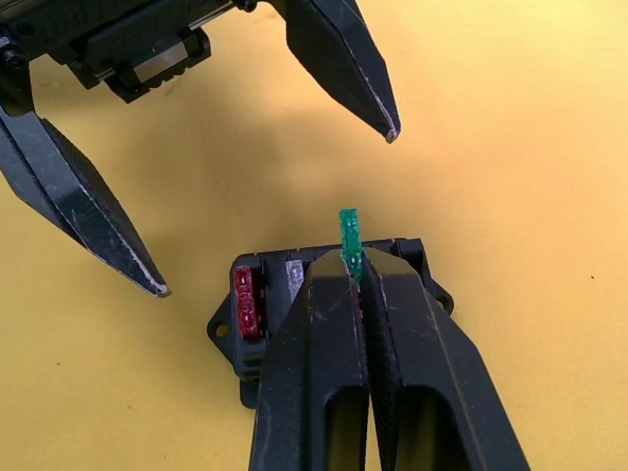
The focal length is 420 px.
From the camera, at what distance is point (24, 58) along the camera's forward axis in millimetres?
104

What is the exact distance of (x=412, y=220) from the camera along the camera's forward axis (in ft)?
0.525

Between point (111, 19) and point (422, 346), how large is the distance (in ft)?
0.387

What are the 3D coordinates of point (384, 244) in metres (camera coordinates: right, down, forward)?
(0.024, 0.003, 0.141)

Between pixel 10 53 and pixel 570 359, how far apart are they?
0.185 metres

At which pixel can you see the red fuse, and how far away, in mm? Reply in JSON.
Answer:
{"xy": [244, 302], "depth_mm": 125}

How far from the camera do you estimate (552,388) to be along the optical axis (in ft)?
0.434

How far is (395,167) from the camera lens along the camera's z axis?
0.559 ft

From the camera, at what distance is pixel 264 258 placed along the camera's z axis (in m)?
0.134

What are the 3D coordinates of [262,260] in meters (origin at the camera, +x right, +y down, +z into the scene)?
(-0.016, 0.008, 0.133)

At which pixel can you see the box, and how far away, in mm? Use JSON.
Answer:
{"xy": [256, 327], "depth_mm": 122}

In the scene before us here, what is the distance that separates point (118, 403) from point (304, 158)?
0.112m

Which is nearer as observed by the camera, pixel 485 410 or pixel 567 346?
pixel 485 410

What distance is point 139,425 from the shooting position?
131 mm

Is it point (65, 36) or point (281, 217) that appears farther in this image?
point (281, 217)

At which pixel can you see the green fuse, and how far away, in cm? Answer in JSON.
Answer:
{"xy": [349, 242], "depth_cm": 10.8}

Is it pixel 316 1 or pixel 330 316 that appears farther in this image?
pixel 316 1

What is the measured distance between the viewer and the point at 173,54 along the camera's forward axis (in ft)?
0.438

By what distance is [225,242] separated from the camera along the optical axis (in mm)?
159

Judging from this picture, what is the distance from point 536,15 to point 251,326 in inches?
8.08
